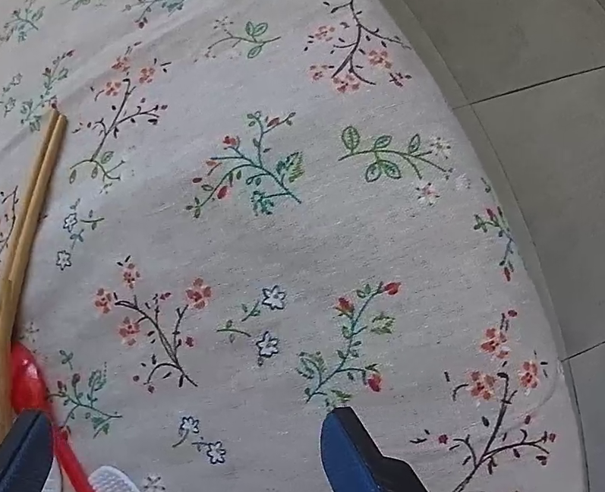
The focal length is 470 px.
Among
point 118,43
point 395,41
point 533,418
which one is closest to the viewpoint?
point 533,418

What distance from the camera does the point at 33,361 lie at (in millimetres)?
187

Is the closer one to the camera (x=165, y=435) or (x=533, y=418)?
(x=533, y=418)

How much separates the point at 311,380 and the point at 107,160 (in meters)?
0.137

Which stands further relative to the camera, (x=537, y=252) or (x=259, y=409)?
(x=537, y=252)

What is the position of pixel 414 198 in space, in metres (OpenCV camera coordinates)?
(0.042, -0.018, 0.171)

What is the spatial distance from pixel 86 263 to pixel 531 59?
561mm

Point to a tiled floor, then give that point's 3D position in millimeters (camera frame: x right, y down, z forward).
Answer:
[546, 33], at (338, -281, 510)

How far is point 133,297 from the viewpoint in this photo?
185mm

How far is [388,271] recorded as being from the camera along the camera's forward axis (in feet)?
0.550

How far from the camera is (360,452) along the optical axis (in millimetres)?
93

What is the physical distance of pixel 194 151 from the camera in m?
0.193

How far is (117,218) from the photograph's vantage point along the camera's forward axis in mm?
194

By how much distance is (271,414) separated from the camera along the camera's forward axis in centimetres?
16.5

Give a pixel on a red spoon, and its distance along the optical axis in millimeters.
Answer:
(29, 381), 180 millimeters

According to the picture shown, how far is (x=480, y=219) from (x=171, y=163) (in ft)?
0.422

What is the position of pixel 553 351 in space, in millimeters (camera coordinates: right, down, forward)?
(103, 37, 164)

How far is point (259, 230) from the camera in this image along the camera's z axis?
0.591ft

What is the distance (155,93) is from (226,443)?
16.1 centimetres
